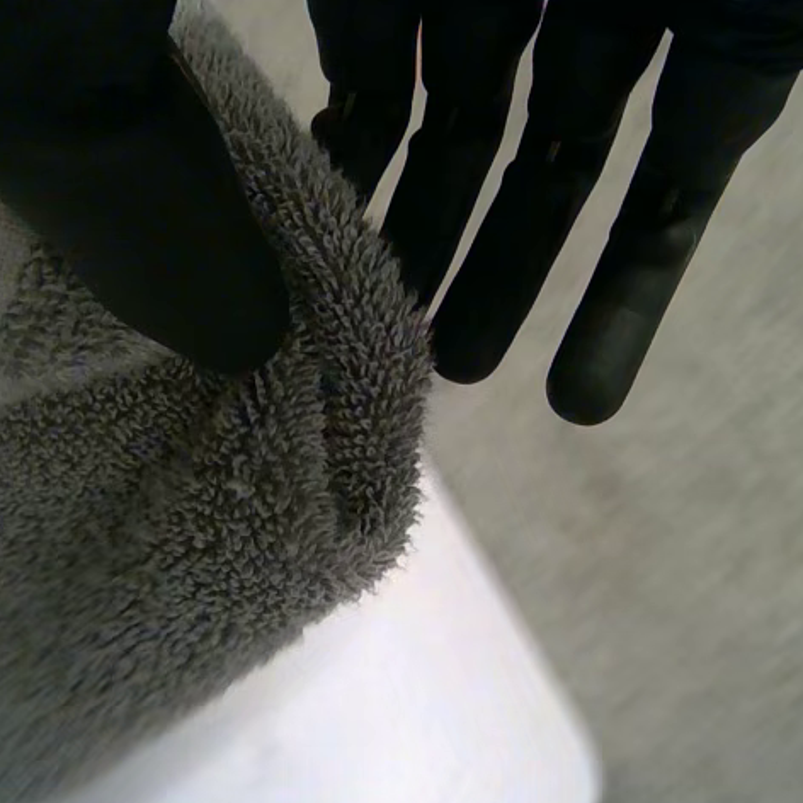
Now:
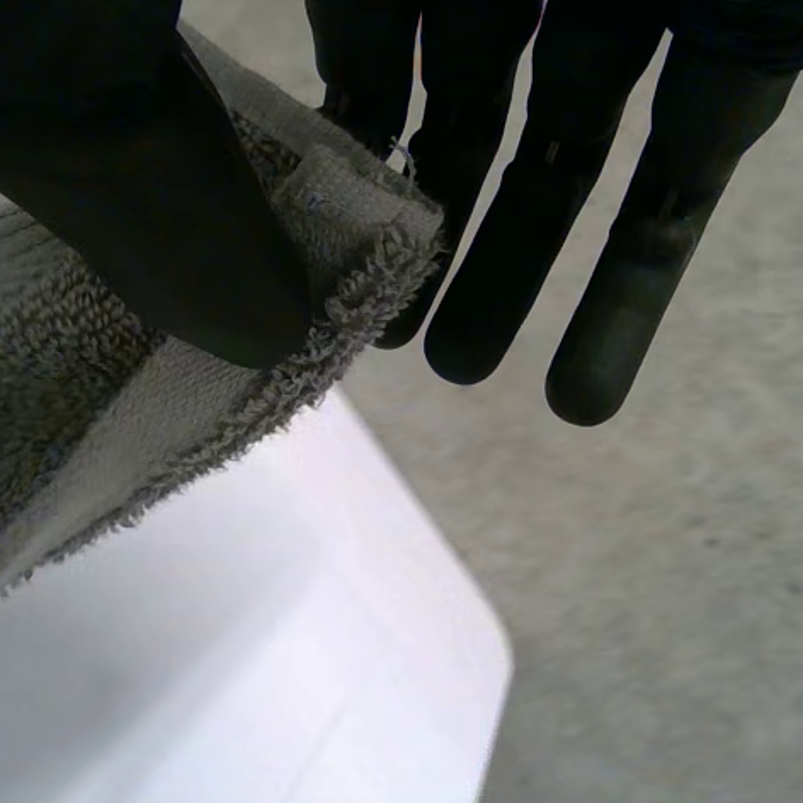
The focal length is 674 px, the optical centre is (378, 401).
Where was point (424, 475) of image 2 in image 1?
[527, 598]
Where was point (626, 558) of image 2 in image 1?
[718, 703]
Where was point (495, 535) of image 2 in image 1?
[591, 662]
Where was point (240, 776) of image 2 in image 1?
out of view
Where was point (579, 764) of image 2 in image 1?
out of view
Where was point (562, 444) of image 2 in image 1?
[658, 585]
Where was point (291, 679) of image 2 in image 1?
[400, 773]
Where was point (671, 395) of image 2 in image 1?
[764, 552]
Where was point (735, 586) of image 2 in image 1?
out of view
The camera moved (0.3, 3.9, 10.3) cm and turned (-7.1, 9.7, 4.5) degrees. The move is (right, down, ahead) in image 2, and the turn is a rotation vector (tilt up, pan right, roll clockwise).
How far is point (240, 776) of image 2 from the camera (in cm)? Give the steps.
Match in image 1: out of view, so can't triangulate
Estimated depth ≈ 33.3 cm
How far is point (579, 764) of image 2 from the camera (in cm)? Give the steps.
Match in image 1: out of view, so can't triangulate
Estimated depth ≈ 67.7 cm
